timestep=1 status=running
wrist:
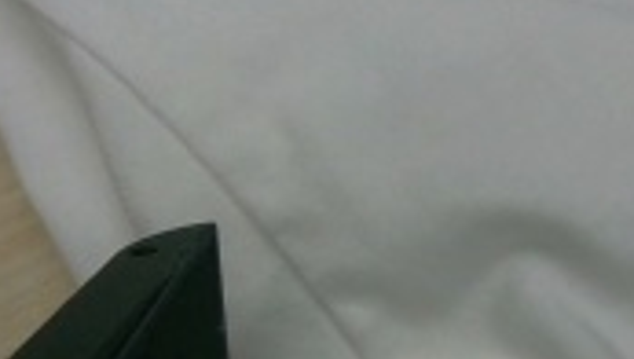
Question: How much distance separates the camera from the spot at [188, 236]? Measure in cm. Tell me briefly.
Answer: The camera depth at the spot at [188, 236] is 9.2 cm.

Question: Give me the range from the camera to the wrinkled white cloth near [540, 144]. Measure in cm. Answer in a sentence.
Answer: In camera coordinates, the wrinkled white cloth near [540, 144] has a depth of 11.1 cm.

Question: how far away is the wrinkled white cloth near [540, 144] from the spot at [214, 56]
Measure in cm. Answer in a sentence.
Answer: The distance of the spot at [214, 56] from the wrinkled white cloth near [540, 144] is about 5.4 cm.

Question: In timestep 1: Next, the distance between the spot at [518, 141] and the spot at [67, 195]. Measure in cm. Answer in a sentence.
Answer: The vector from the spot at [518, 141] to the spot at [67, 195] has a length of 6.9 cm.

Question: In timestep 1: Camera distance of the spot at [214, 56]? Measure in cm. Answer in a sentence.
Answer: Measured from the camera, the spot at [214, 56] is 13.2 cm away.

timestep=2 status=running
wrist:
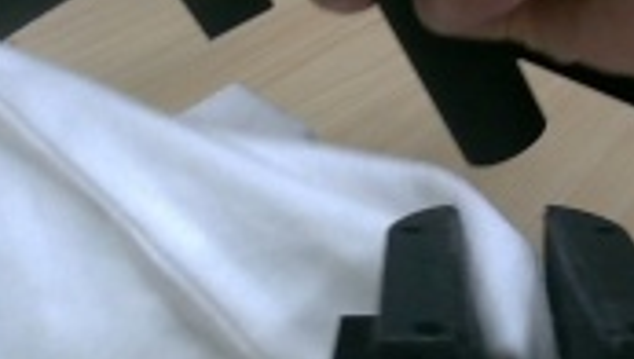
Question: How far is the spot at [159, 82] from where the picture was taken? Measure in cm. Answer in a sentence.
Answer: Looking through the camera, the spot at [159, 82] is about 32.4 cm away.

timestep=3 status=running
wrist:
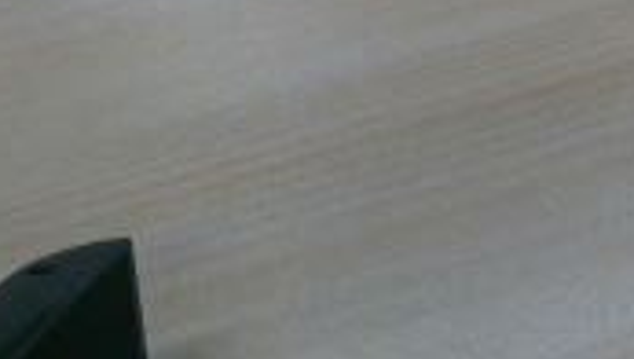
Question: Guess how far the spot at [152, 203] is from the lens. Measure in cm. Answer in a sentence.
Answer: As far as I can tell, the spot at [152, 203] is 12.1 cm from the camera.

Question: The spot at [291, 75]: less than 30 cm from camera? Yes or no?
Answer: yes

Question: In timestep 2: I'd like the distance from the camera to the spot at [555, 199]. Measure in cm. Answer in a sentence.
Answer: The range from the camera to the spot at [555, 199] is 27.2 cm.

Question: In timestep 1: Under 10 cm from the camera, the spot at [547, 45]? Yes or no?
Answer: no

